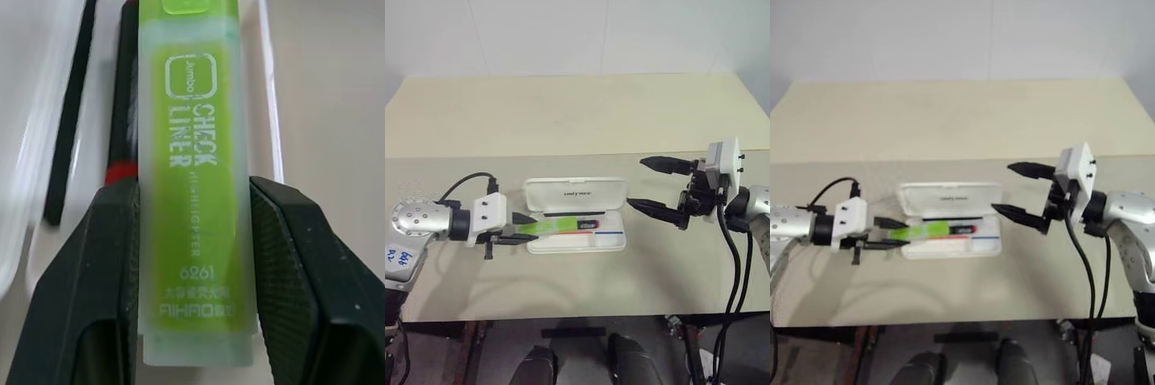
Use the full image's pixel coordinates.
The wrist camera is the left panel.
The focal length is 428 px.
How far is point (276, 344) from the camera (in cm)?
7.6
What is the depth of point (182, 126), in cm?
9.6
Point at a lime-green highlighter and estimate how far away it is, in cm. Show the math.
Pixel: (195, 140)
Edges: (138, 136), (246, 136)
Size in the image = 246 - 138 = 108 px
Physical size: about 2.5 cm
Distance = focal length * physical size / size in the image = 428 * 2.5 / 108 = 9.9 cm
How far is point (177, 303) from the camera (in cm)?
9.0
